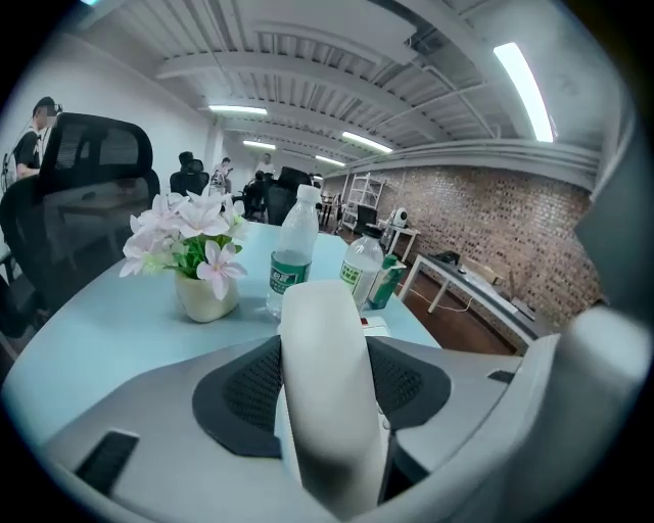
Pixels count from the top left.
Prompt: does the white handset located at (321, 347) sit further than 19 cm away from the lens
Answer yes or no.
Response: no

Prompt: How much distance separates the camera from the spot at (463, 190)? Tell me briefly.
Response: Approximately 221.6 cm.

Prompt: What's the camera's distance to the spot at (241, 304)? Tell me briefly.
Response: Maybe 27.1 cm.

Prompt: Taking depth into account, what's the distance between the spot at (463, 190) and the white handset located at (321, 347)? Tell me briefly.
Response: They're about 363.4 cm apart.

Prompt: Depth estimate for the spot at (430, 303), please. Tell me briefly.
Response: Depth: 196.1 cm.

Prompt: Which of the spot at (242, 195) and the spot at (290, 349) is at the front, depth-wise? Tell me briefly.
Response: The spot at (290, 349) is in front.

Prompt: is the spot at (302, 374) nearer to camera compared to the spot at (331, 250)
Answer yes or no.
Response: yes

